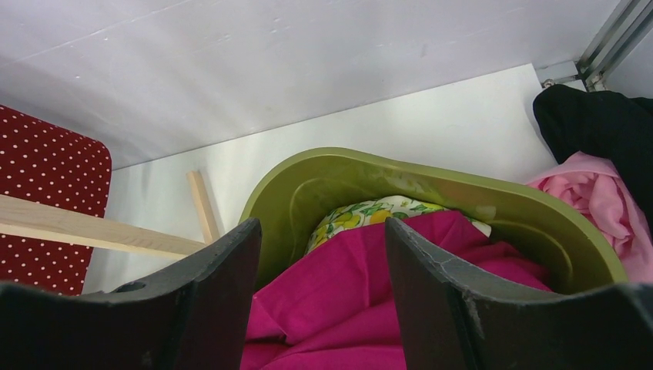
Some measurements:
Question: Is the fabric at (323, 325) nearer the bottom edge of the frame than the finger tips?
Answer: yes

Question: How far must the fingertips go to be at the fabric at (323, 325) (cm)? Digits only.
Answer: 17.3

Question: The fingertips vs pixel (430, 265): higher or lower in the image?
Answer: higher

